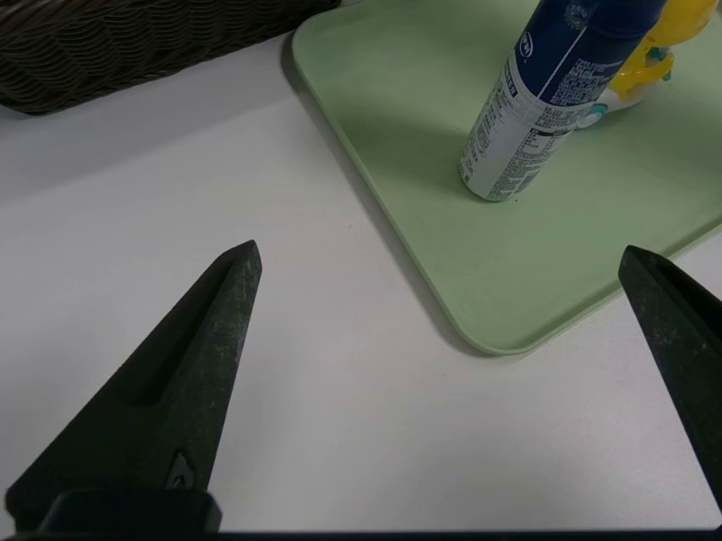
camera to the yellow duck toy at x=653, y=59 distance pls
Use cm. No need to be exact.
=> ~30 cm
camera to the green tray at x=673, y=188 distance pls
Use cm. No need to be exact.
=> ~33 cm
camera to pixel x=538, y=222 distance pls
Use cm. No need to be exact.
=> ~31 cm
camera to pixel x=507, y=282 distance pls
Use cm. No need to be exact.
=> ~30 cm
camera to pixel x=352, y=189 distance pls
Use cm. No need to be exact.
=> ~31 cm
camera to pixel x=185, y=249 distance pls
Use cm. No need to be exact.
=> ~29 cm
